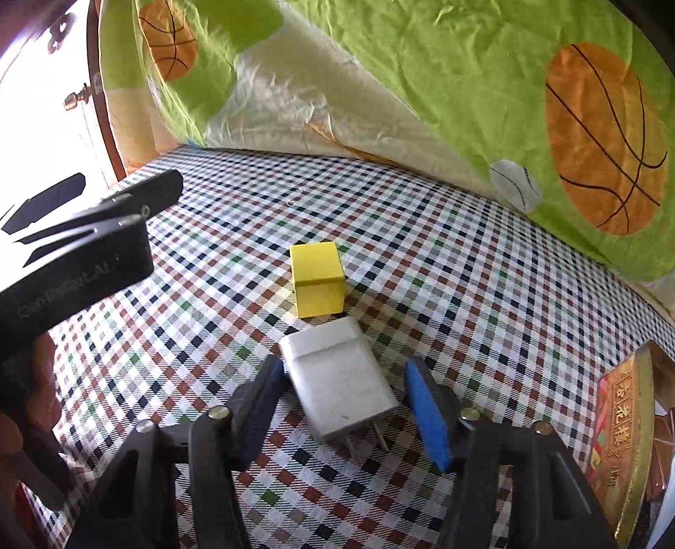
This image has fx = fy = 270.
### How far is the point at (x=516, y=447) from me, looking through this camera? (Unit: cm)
About 5.3cm

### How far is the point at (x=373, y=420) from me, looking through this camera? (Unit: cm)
About 9.1cm

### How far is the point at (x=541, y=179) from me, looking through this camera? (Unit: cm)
About 16.4cm

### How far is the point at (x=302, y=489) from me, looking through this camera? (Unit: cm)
About 8.3cm

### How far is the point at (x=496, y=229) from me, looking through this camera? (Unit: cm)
About 20.3cm

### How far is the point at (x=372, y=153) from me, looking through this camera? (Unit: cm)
About 26.1cm

